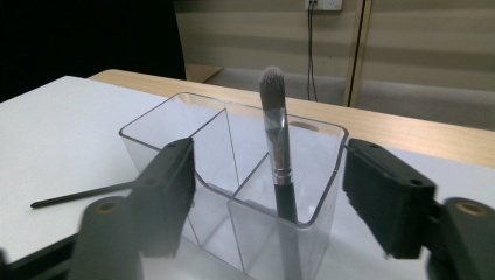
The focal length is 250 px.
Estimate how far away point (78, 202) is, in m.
0.253
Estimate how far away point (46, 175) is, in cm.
29.1
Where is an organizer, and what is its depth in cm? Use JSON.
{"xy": [273, 247], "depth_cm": 13.1}
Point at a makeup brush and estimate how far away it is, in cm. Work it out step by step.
Pixel: (272, 86)
Endpoints: (269, 146), (288, 144)
Size in pixels = sqrt((288 - 269)^2 + (146 - 144)^2) = 19 px
True size ≈ 1.2 cm
Distance from the camera = focal length * true size / size in pixels = 250 * 1.2 / 19 = 15.8 cm
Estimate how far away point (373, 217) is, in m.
0.082
